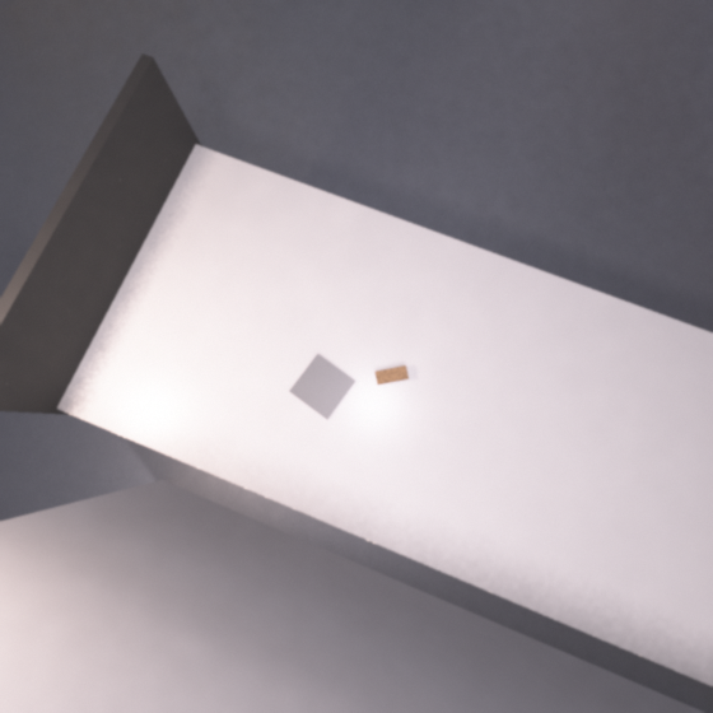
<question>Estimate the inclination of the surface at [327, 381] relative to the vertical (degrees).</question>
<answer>90°</answer>
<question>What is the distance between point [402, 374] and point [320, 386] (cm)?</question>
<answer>15.3 centimeters</answer>
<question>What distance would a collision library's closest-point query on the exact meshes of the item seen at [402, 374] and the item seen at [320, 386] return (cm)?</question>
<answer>3.7 centimeters</answer>
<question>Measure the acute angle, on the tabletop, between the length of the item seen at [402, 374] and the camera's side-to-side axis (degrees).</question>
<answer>11°</answer>
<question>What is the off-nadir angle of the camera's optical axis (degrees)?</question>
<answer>10°</answer>
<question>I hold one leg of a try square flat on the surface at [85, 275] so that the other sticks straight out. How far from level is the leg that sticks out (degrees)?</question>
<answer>0°</answer>
